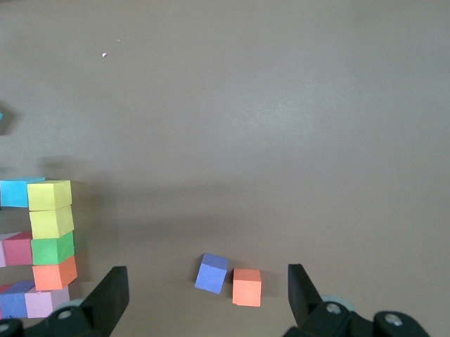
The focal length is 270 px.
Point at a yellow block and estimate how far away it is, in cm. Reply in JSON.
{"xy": [49, 194], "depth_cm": 58.3}
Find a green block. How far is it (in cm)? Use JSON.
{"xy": [49, 250], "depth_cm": 59.8}
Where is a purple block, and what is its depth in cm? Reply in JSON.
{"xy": [43, 303], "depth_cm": 60.6}
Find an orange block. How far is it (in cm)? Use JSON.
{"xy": [50, 276], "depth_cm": 60.3}
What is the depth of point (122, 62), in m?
0.618
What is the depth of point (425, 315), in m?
0.650
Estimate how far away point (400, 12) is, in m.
0.589
